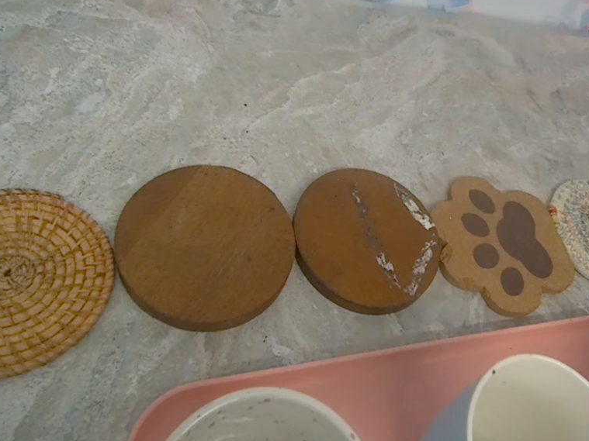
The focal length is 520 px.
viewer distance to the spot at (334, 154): 405 mm
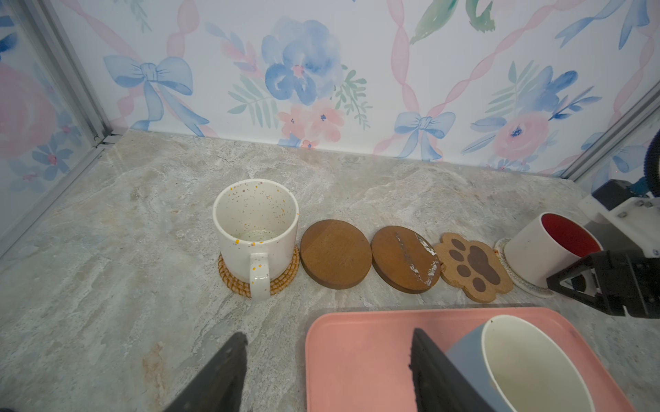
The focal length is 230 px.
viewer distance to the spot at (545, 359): 201 mm
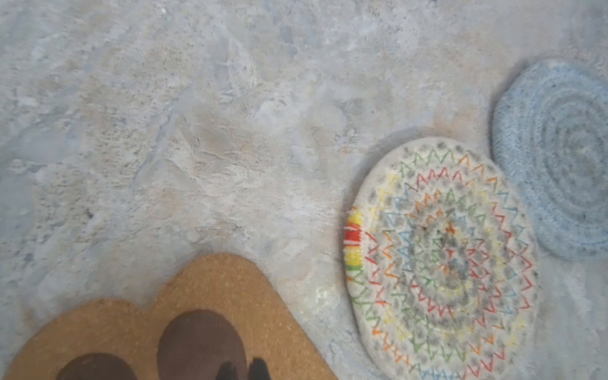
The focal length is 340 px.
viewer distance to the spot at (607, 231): 211 mm
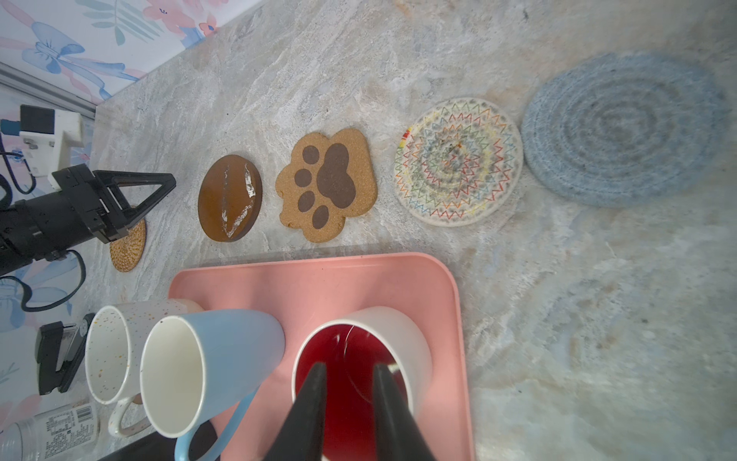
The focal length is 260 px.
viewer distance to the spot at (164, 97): 475 mm
